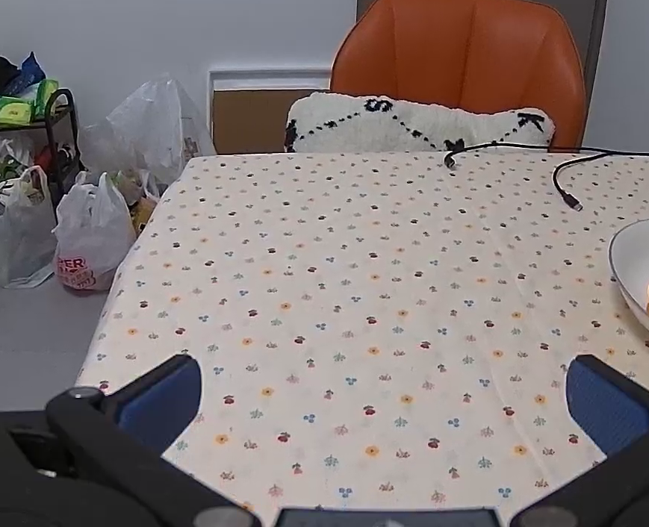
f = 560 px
(1) Tell me how much more distant the point at <90, 222> is than the point at <110, 321>. Tell me briefly.
Solution: 105.5cm behind.
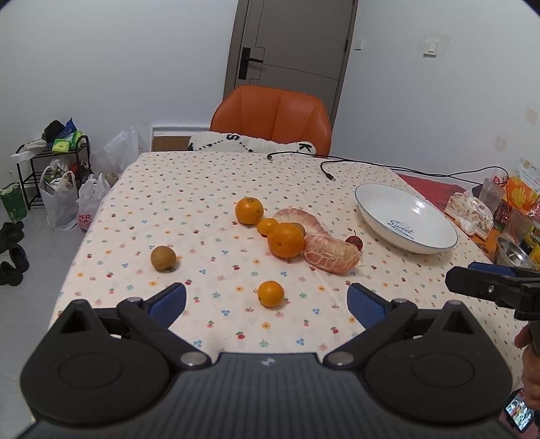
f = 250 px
(2) Tell me how much more distant the point at <324, 44> is than the point at <435, 171>. Tell me briefly.
Solution: 47.4cm behind.
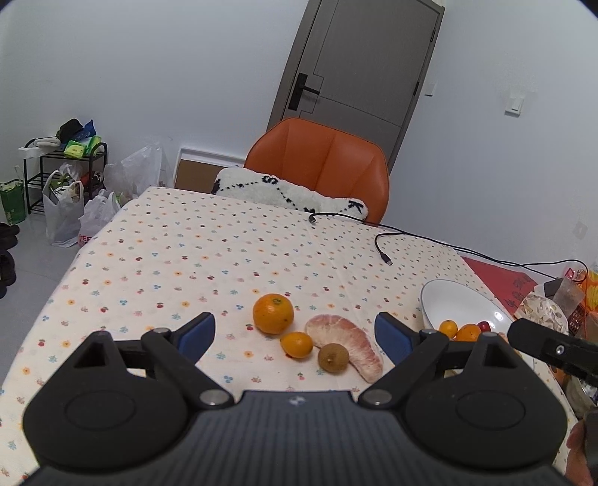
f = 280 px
(3) Tell me how much more distant the point at <87, 145> is than the point at <447, 318>. Tell me briefly.
Solution: 87.3cm behind.
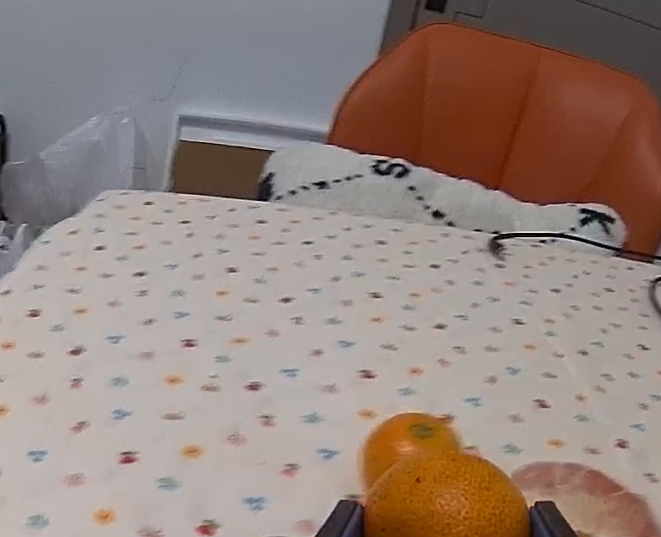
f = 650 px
(4) Tell me how much more distant the point at <510, 302> is than the point at <104, 475>. Tell me briefly.
Solution: 18.7cm behind.
